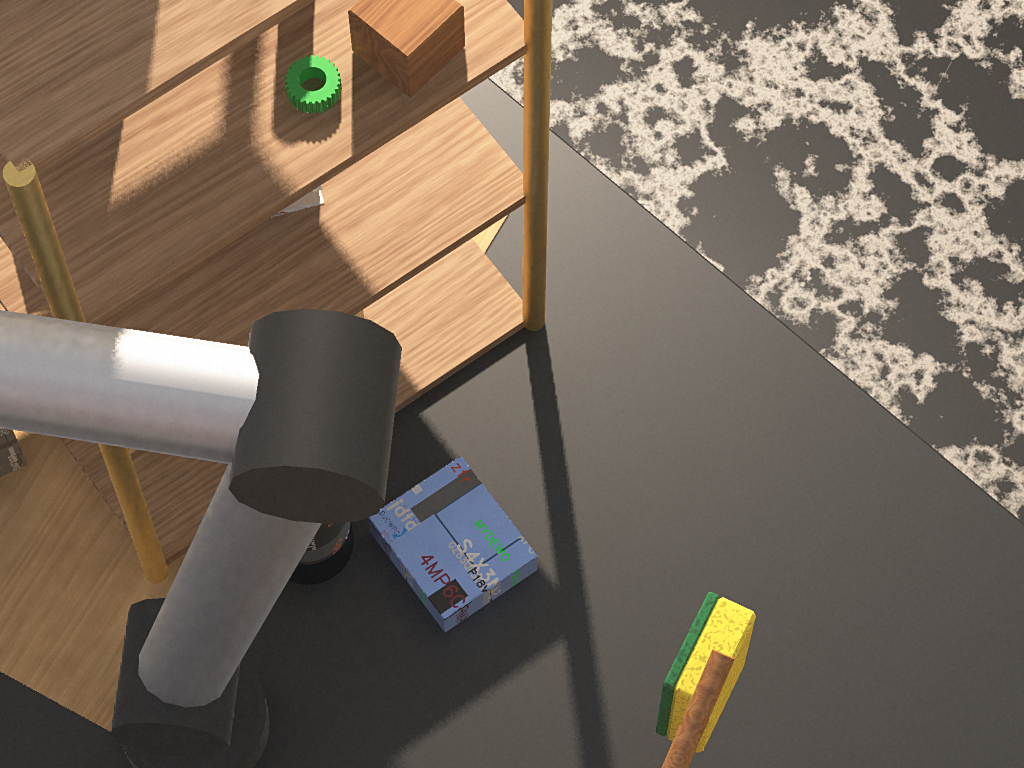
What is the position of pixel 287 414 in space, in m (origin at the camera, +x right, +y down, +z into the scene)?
(-0.104, 0.014, 1.320)

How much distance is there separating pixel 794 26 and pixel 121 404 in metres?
1.783

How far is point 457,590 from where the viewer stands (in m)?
1.875

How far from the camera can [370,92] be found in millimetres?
1612

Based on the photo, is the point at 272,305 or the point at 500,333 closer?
the point at 272,305

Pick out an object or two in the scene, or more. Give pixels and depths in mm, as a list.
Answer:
- box (453, 543): 1888 mm
- sponge (704, 636): 1446 mm

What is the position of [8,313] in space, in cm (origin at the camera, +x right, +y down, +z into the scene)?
(-24.5, -3.4, 138.4)

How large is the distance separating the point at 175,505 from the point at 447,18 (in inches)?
18.96

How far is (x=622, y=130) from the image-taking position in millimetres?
2970

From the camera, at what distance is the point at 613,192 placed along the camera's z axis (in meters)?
2.024

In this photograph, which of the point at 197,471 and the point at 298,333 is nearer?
the point at 298,333

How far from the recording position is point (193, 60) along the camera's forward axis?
140.4 centimetres

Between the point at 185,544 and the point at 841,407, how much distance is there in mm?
457

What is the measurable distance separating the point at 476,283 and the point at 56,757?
0.434 meters

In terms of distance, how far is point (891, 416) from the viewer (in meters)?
1.955

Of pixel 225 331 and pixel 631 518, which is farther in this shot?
pixel 631 518

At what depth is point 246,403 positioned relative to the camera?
4.382 feet

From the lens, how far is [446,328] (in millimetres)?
1969
